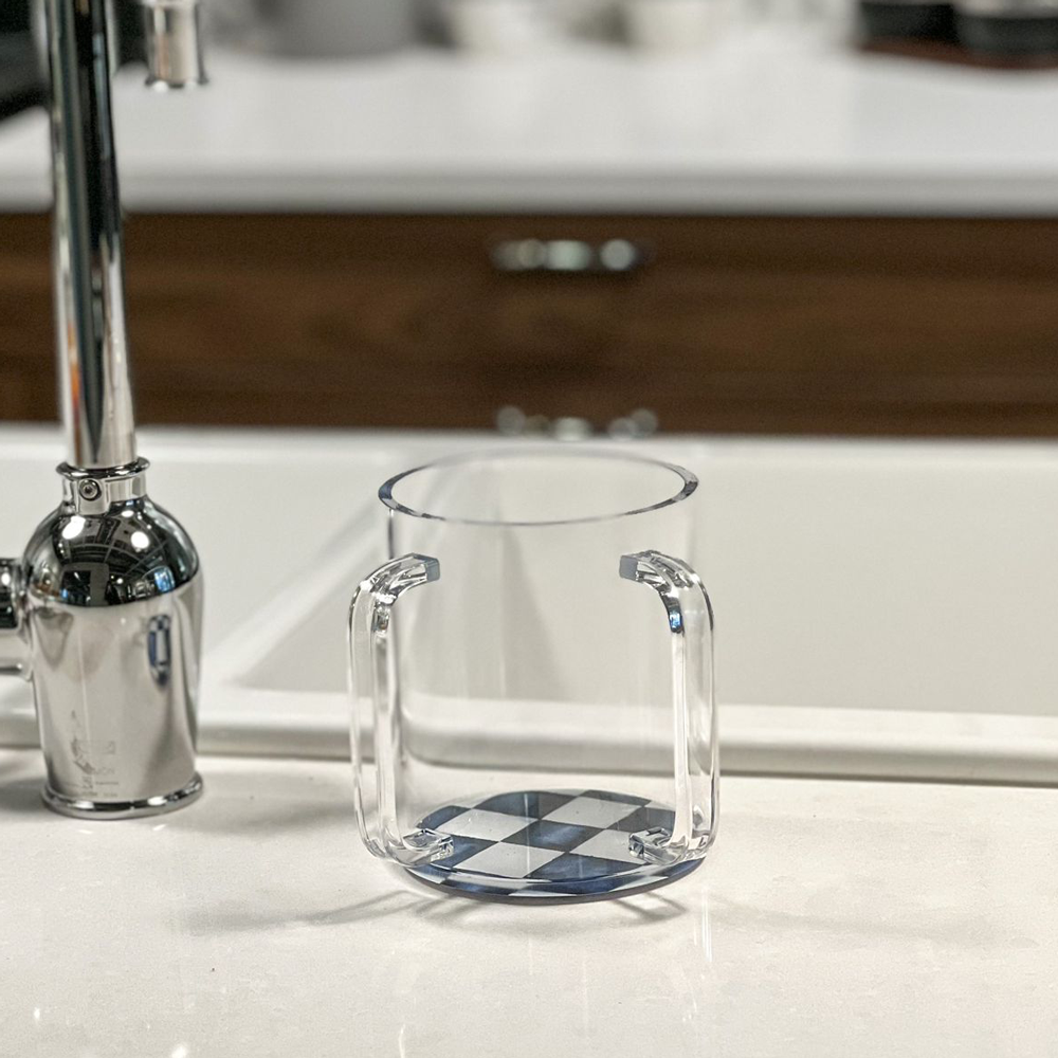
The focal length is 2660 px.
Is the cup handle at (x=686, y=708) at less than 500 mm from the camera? nope
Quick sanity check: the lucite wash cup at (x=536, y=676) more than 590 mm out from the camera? yep
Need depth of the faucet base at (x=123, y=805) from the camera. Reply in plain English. Around 939 mm.
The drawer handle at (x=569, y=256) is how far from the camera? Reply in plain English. About 2134 mm.
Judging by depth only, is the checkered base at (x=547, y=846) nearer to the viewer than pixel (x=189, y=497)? yep
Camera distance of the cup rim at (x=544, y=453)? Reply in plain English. 992 mm.
